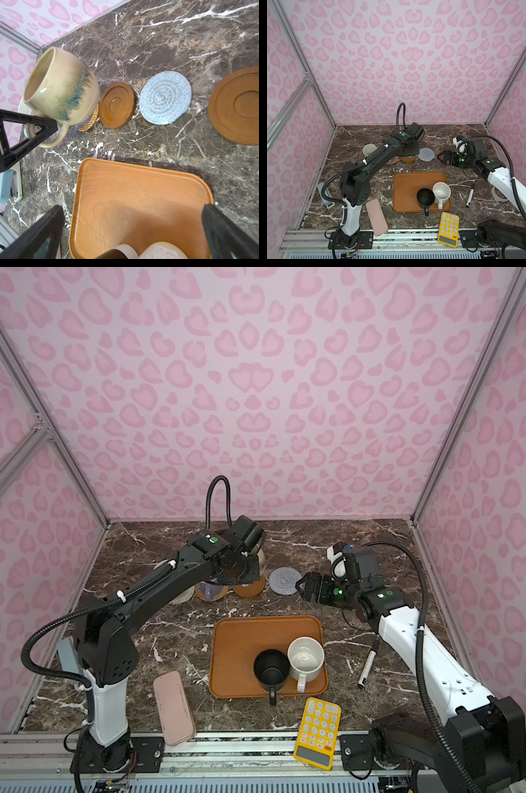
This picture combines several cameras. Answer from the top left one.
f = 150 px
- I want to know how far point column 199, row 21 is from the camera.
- It's roughly 28.3 centimeters from the lens.
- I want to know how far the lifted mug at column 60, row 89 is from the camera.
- It's roughly 18.4 centimeters from the lens.
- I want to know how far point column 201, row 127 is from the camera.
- It's roughly 24.9 centimeters from the lens.
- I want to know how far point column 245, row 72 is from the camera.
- It's roughly 21.8 centimeters from the lens.
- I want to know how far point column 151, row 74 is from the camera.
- It's roughly 32.4 centimeters from the lens.
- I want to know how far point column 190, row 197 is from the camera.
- It's roughly 23.6 centimeters from the lens.
